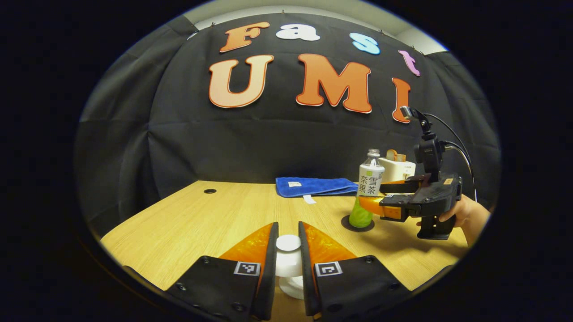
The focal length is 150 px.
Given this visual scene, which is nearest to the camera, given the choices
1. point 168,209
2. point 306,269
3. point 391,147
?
point 306,269

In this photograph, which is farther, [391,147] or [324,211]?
[391,147]

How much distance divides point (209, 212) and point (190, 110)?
55.1 cm

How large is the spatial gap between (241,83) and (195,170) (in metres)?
0.54

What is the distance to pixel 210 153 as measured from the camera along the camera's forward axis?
2.059ft

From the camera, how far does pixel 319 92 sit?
1.817 ft

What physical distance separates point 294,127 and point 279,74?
1.006 feet

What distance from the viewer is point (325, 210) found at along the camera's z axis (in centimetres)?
43.0

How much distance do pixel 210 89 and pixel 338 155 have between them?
717 mm

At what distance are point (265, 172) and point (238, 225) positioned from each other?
0.37 metres

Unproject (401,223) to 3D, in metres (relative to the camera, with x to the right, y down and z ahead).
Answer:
(0.334, 0.199, 0.281)

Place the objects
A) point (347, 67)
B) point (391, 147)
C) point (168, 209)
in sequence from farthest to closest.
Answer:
1. point (391, 147)
2. point (347, 67)
3. point (168, 209)

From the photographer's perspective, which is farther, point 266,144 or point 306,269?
point 266,144

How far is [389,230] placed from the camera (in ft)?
0.88

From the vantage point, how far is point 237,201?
48.7 cm

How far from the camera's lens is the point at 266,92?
22.37 inches

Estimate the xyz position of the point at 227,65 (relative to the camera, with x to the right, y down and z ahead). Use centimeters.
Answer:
(-29.7, -56.4, 51.1)

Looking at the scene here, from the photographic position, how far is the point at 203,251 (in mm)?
206

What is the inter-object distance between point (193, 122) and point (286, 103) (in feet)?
1.51

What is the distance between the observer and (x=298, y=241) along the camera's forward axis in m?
0.11

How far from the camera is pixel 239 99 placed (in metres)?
0.57

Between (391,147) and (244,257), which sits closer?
(244,257)

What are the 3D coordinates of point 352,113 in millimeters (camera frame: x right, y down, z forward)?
(296, -255, 555)
